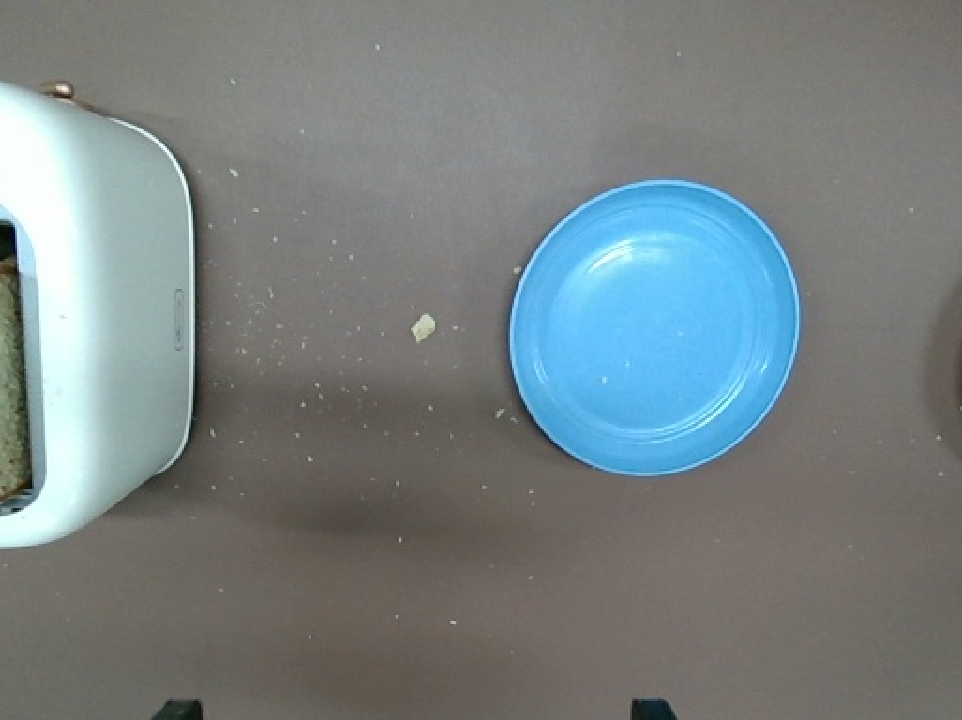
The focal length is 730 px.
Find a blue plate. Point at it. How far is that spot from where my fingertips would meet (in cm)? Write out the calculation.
Where the fingertips would meet: at (420, 715), depth: about 16.4 cm
Blue plate: at (657, 312), depth: about 49.9 cm
Ahead = object depth - fingertip depth = 49.9 - 16.4 = 33.5 cm
Right of the fingertips: about 14.2 cm
Down from the fingertips: about -15.1 cm
Distance = sqrt(ahead^2 + right^2 + down^2) = sqrt(33.5^2 + 14.2^2 + (-15.1)^2) = 39.4 cm
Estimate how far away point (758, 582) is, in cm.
56.5
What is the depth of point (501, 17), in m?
0.454
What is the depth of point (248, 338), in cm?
49.7
